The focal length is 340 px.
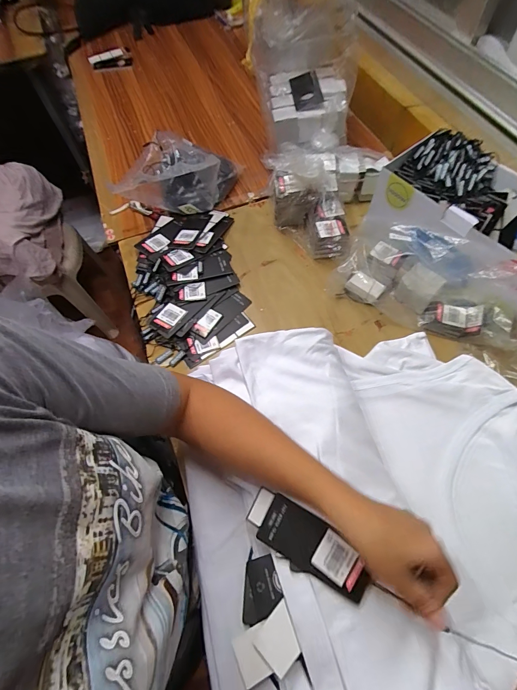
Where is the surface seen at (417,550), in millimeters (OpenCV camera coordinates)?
(125, 161, 265)

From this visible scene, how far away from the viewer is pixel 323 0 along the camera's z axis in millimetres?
479

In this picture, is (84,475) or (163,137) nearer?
(84,475)

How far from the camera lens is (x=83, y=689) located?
0.19 m

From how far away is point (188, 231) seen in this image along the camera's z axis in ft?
1.96

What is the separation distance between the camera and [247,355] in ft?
1.37

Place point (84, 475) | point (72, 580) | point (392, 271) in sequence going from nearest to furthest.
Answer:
1. point (72, 580)
2. point (84, 475)
3. point (392, 271)

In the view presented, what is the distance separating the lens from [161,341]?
1.672ft

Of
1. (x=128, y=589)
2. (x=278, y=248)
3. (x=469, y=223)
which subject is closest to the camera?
(x=128, y=589)

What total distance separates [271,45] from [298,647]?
72.2 cm

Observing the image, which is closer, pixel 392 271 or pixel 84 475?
pixel 84 475

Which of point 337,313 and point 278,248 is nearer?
point 337,313

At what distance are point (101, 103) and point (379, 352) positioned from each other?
0.92 metres

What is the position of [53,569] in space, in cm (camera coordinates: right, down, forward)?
(-11.0, 12.0, 18.0)

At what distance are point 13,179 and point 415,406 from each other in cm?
137.6

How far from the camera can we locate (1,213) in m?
1.02

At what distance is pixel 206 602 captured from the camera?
1.172ft

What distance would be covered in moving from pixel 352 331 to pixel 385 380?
9.2 cm

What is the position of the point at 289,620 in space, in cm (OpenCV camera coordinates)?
(3.0, 26.5, 32.4)

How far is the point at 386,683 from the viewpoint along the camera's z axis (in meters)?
0.29

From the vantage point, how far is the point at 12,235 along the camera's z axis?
1.00 metres

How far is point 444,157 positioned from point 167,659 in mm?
644

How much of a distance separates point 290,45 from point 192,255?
0.33 metres
